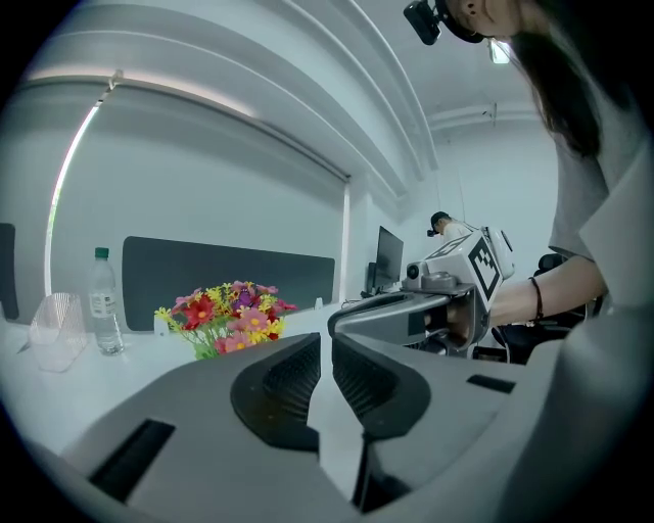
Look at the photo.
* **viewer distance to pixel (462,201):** 152.8 cm.
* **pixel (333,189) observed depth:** 116.2 cm.
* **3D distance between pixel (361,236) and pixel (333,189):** 43.4 cm.
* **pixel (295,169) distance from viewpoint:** 89.1 cm.
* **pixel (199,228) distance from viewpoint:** 54.4 cm.
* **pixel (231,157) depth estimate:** 60.4 cm.
